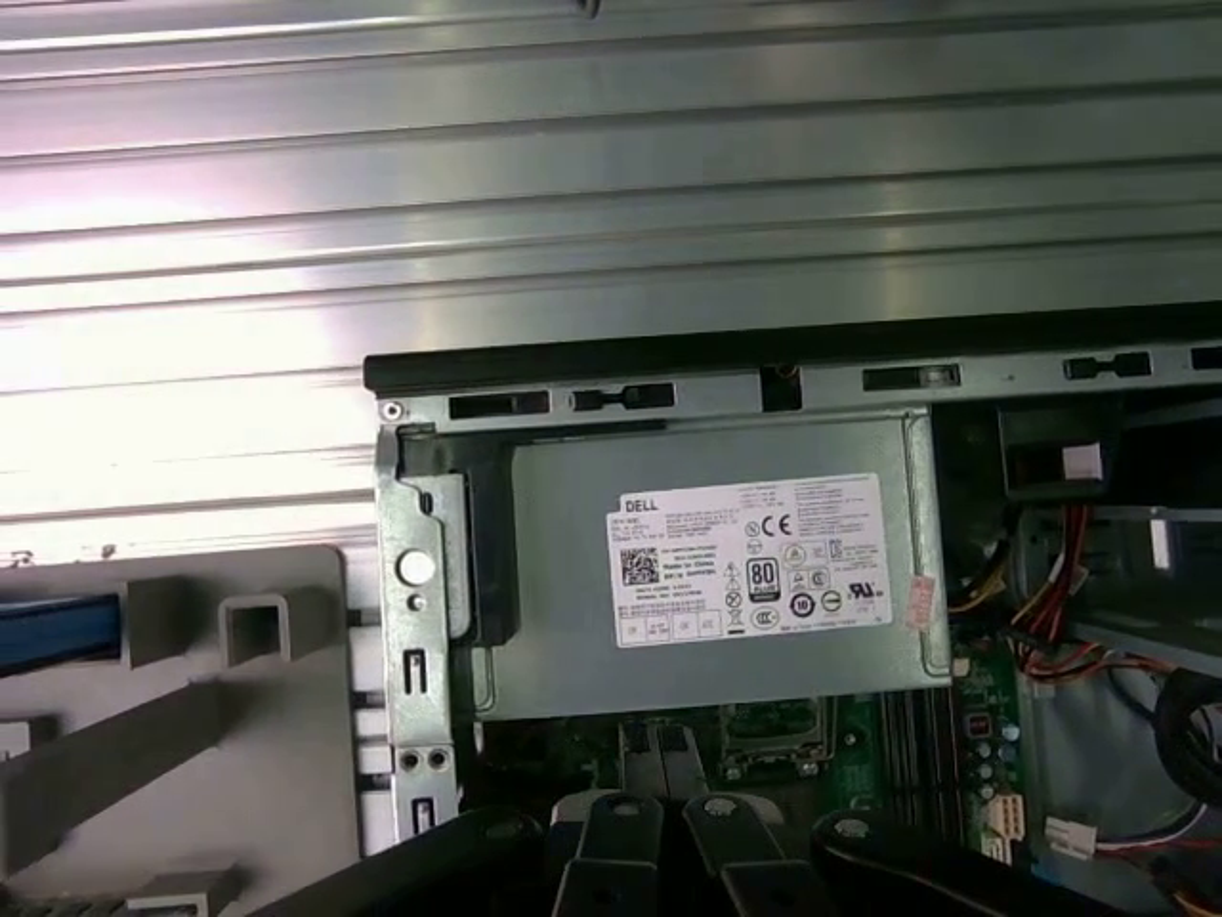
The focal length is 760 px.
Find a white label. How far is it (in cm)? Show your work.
Pixel: (766, 558)
Opposite edges: (611, 572), (884, 547)
Apparent span = √((884 - 611)² + (572 - 547)²) = 274 px
Actual span ≈ 7.7 cm
Distance from the camera = focal length · actual span / apparent span = 760 · 7.7 / 274 = 21.4 cm
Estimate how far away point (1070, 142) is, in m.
0.38
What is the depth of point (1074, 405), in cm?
21.5
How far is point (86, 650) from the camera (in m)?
0.31
